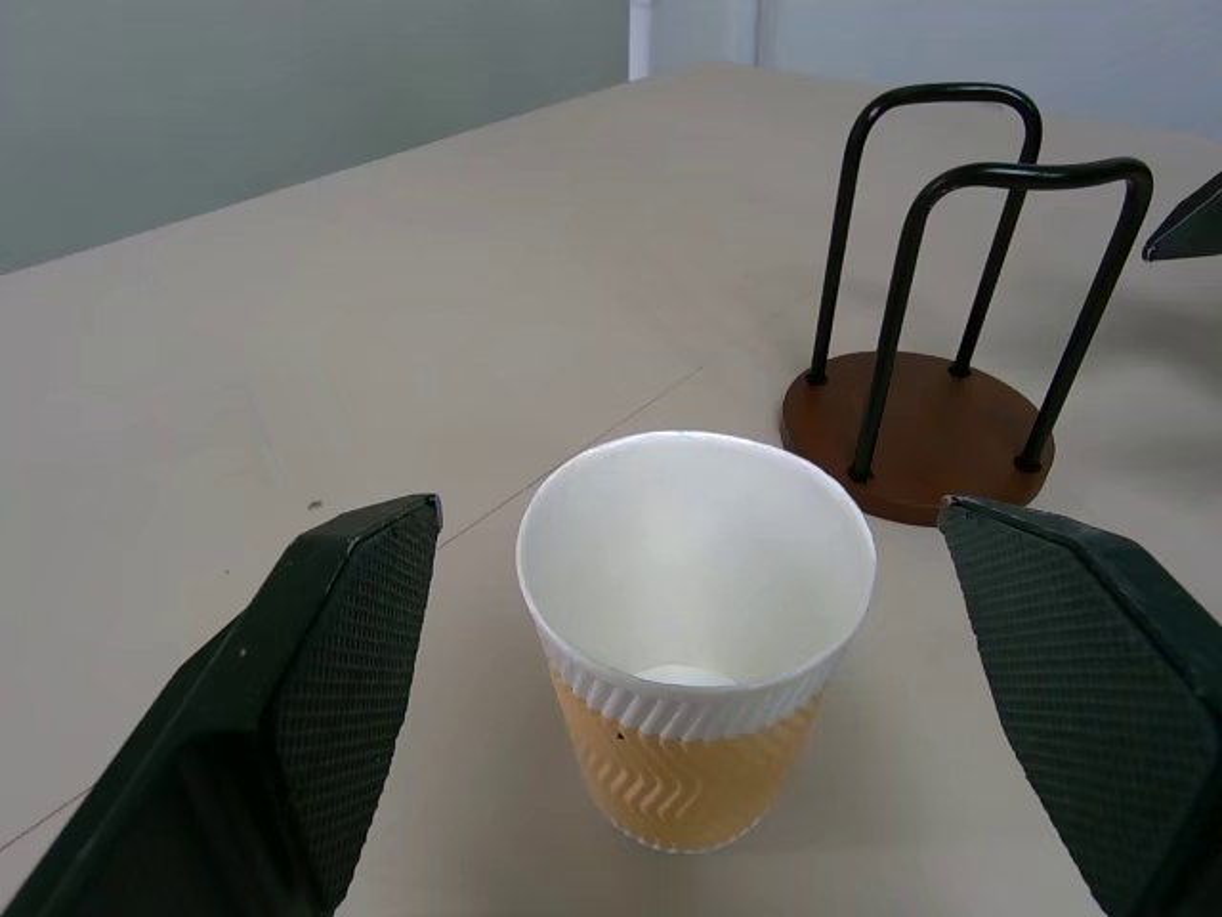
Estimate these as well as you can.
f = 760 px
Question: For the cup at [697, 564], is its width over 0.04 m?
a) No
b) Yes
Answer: b) Yes

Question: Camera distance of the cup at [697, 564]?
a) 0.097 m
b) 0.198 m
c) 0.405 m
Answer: b) 0.198 m

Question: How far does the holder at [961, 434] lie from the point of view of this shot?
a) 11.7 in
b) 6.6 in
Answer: a) 11.7 in

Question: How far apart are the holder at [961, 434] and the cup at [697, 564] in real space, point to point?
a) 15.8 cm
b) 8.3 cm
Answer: a) 15.8 cm

